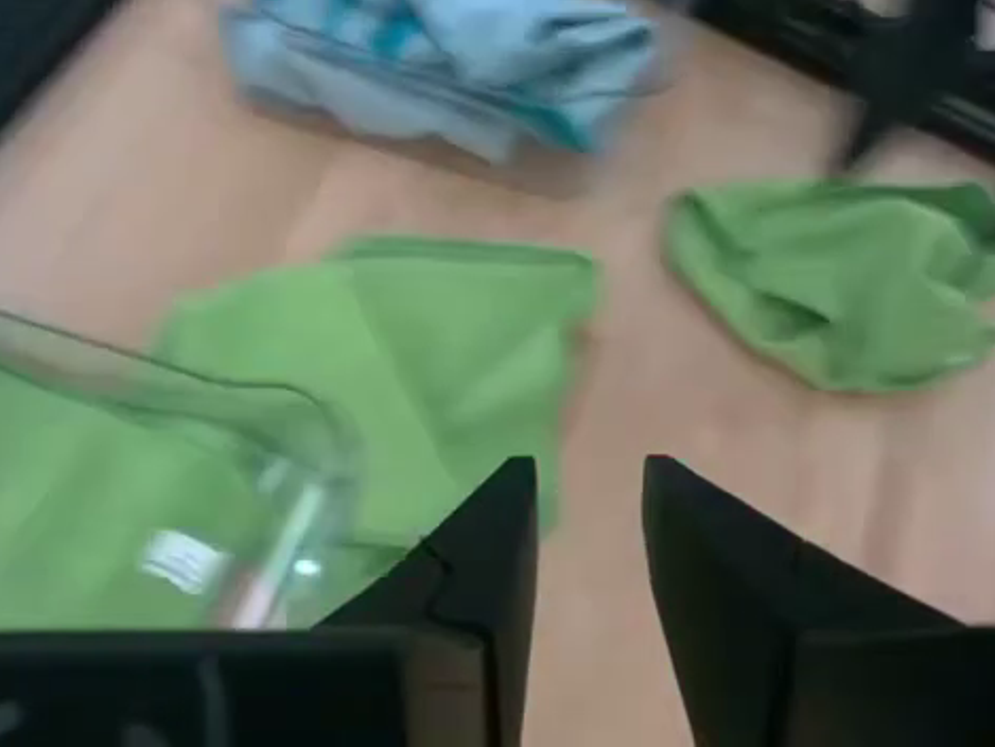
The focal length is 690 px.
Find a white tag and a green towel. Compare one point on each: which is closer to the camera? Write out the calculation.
White tag: at (181, 559), depth ~ 29.9 cm
Green towel: at (843, 270), depth ~ 42.3 cm
Comparison: 29.9 < 42.3
Closer: white tag
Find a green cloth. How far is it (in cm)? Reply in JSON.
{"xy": [18, 489], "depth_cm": 28.3}
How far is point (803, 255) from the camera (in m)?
0.435
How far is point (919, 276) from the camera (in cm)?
39.3
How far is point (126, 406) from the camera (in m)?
0.318
